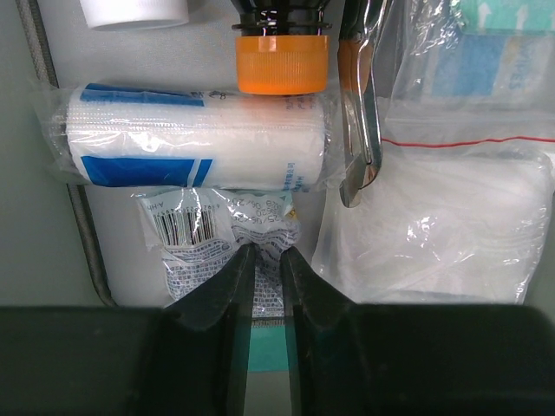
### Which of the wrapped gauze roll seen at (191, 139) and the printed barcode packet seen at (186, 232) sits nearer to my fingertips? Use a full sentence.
Between the wrapped gauze roll seen at (191, 139) and the printed barcode packet seen at (186, 232), the end effector is closest to the printed barcode packet.

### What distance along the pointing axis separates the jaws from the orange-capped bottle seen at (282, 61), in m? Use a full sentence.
The orange-capped bottle seen at (282, 61) lies ahead of the gripper tips, along the gripper axis, by 0.013 m.

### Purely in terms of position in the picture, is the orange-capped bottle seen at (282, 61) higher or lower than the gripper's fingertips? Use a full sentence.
In the picture, the orange-capped bottle seen at (282, 61) appears higher than the gripper's fingertips.

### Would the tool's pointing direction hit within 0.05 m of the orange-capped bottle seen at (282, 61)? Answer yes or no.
no

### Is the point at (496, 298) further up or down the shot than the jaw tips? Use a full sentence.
In the shot, the point at (496, 298) appears further down.

